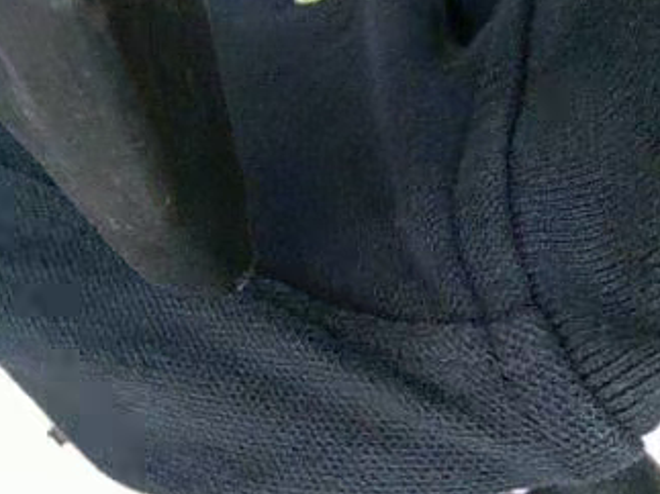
Input: Distance from camera: which is greater, pixel [50, 284] or pixel [135, 88]?
A) pixel [50, 284]
B) pixel [135, 88]
Output: A)
Input: Can you tell me whether pixel [618, 337] or pixel [186, 376] is closer to the camera?
A) pixel [186, 376]
B) pixel [618, 337]
Output: B)
Input: What's the z-distance of pixel [176, 480] from the camera?
A) 109mm
B) 52mm
Output: A)
Input: depth of pixel [495, 431]
A) 32mm
B) 146mm
C) 88mm
D) 53mm
Output: C)
Input: If I'm looking through this camera, how far away is pixel [532, 374]?
A) 166mm
B) 43mm
C) 84mm
D) 22mm
Output: C)
Input: Judging from the image, how far is pixel [618, 337] from pixel [135, 88]?
A) 33mm
B) 51mm
C) 21mm
D) 80mm
Output: B)
Input: I need the actual distance from pixel [50, 284] to pixel [186, 376], not the on-screen one.
Output: 22mm
